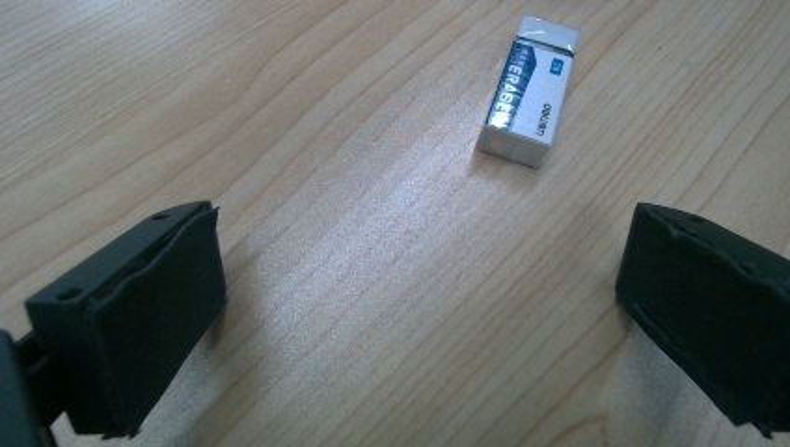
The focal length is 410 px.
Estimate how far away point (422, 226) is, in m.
0.10
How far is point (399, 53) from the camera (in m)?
0.12
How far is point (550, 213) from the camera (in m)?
0.10
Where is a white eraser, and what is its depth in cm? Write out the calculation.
Position in the image: (528, 90)
Endpoints: (499, 80), (561, 101)
Size in pixels = √((561 - 499)² + (101 - 80)²) = 65 px
True size ≈ 1.7 cm
Depth = focal length · true size / size in pixels = 410 · 1.7 / 65 = 10.7 cm
